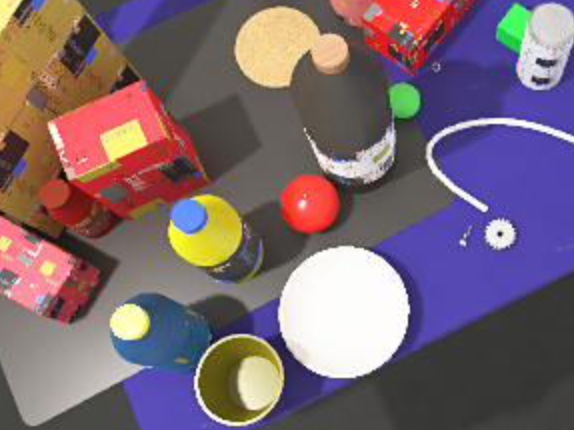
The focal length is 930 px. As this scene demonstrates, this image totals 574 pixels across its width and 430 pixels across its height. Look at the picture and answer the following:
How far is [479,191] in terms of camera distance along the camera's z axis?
1027 millimetres

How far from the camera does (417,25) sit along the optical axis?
1002 mm

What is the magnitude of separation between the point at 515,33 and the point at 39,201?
0.54 m

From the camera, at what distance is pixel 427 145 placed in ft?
3.42

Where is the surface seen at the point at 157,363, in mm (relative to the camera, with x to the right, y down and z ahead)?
(-118, 136, 911)

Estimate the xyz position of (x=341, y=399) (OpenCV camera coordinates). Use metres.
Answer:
(0.113, 0.372, 1.930)

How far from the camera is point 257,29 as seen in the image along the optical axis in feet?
3.63

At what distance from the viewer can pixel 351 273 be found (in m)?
1.02

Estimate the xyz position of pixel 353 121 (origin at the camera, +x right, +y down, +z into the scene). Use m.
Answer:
(0.058, -0.082, 0.815)

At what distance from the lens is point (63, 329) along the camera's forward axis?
1065 mm

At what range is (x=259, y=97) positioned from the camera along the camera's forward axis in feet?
3.58

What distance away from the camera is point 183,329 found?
914 mm

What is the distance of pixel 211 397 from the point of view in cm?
96.8
